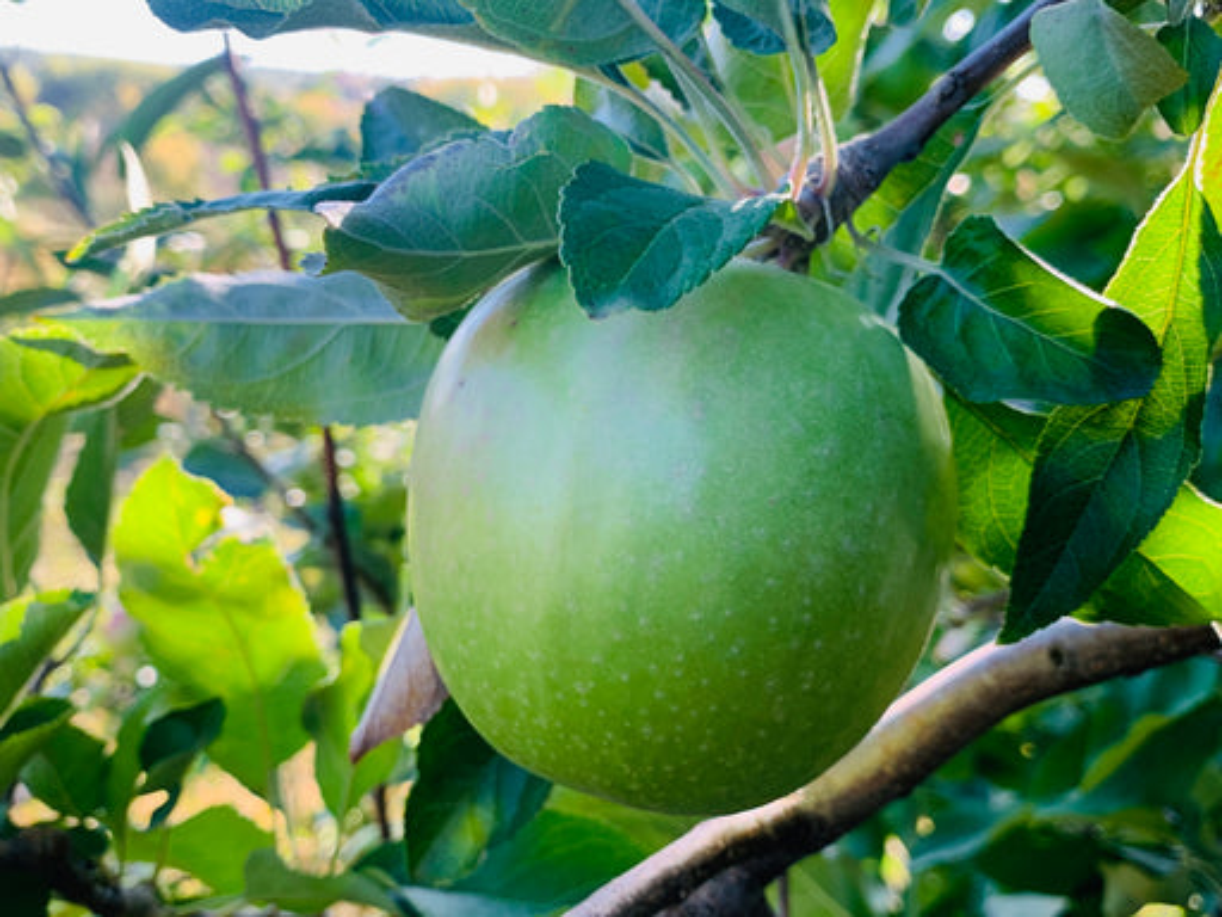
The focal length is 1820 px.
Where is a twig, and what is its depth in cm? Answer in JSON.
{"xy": [256, 149], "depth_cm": 43.2}
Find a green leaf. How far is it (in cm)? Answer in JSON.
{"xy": [273, 345], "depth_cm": 30.1}
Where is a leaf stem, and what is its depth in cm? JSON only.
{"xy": [667, 127], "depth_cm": 28.1}
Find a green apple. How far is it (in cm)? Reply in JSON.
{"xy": [676, 531], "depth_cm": 23.9}
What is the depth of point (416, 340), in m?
0.311
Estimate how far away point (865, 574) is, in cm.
24.7
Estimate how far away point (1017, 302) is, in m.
0.254
